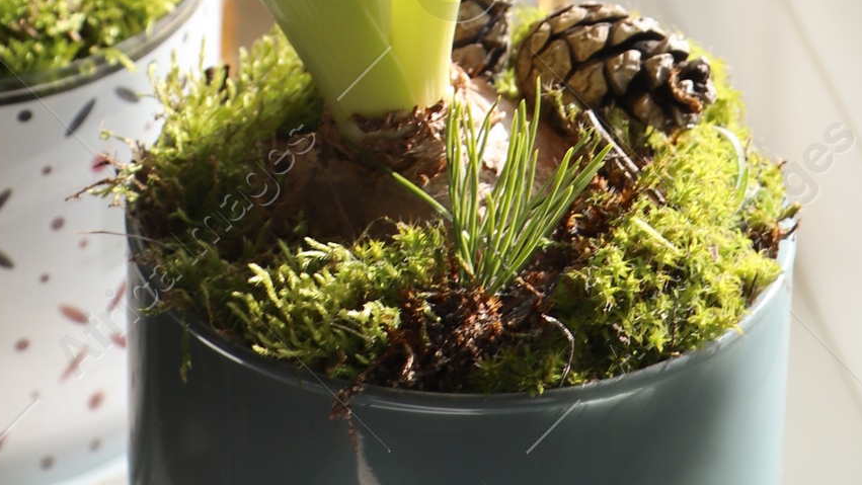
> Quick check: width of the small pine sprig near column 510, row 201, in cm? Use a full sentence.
To grasp the small pine sprig near column 510, row 201, the gripper must open about 3 cm.
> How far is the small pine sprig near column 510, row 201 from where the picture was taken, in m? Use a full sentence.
Looking through the camera, the small pine sprig near column 510, row 201 is about 0.68 m away.
